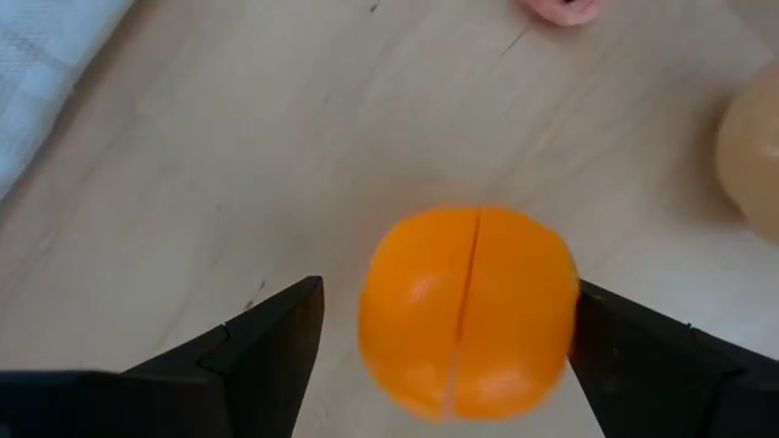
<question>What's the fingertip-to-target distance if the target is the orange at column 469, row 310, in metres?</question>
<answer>0.027 meters</answer>
